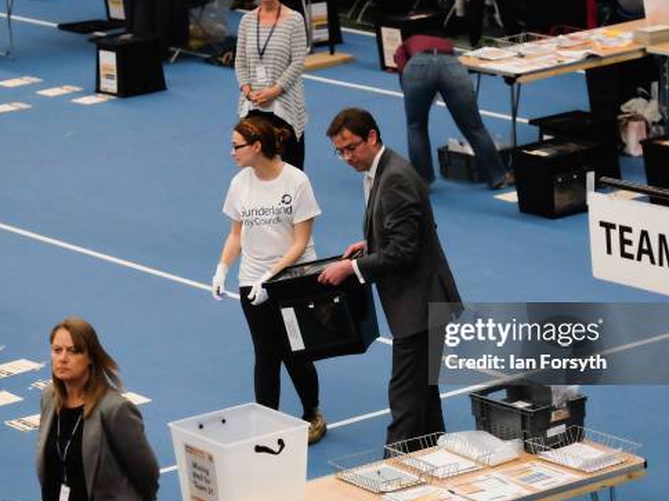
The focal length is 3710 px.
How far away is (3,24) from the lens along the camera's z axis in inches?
1702

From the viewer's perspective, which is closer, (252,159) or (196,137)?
(252,159)

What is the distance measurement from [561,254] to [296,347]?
25.4 feet

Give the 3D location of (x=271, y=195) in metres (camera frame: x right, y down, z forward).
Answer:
(-0.31, -0.27, 18.08)

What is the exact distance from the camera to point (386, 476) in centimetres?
1495

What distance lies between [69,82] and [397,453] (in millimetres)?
22137

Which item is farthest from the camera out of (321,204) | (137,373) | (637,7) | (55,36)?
(55,36)

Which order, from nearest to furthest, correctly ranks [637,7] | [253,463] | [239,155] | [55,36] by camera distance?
[253,463]
[239,155]
[637,7]
[55,36]

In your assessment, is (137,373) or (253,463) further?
(137,373)

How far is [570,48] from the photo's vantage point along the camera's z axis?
3002cm

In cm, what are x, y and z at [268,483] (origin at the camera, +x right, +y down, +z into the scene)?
(-25, 88, 1389)

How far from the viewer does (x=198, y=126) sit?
33725mm

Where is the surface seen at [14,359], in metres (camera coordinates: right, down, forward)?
(-1.94, 0.66, 22.53)

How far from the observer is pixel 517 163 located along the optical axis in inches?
1101

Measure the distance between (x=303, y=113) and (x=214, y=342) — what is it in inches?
117

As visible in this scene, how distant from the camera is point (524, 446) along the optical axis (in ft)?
51.0

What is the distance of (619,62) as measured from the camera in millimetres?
31676

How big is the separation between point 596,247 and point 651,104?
16.5 metres

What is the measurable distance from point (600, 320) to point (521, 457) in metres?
7.89

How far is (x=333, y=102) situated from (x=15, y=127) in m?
3.02

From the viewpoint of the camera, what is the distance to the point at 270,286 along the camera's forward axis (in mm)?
17861

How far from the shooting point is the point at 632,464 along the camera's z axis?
15088 millimetres

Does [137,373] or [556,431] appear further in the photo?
[137,373]
